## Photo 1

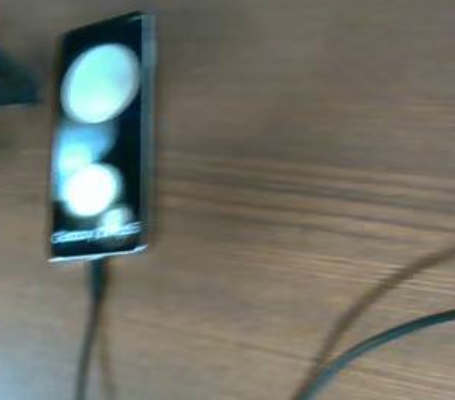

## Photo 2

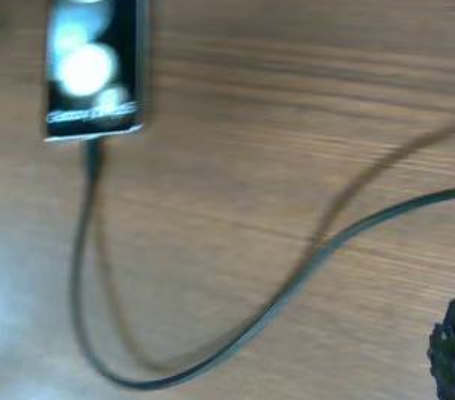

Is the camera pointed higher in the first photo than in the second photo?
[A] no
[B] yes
[B]
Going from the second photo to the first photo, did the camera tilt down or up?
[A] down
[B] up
[B]
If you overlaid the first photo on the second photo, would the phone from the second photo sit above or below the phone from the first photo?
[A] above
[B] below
[A]
